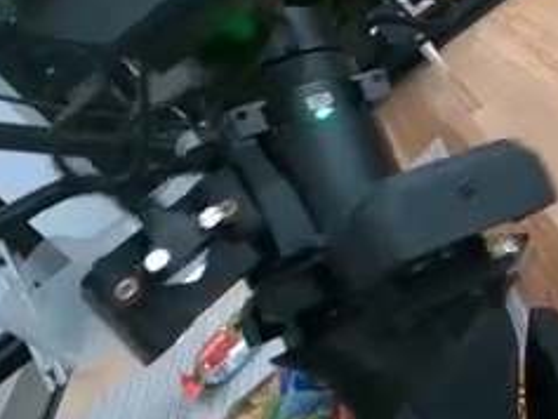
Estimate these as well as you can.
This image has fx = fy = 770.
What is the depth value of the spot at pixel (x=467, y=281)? 21.5 centimetres.
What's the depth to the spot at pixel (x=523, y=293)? 34.0 centimetres.
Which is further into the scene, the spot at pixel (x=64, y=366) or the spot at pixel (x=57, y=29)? The spot at pixel (x=64, y=366).
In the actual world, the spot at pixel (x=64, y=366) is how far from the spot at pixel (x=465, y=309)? 49.3 centimetres.
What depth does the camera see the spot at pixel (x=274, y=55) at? 26.0 centimetres.
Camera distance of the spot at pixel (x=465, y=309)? 22.2 centimetres.
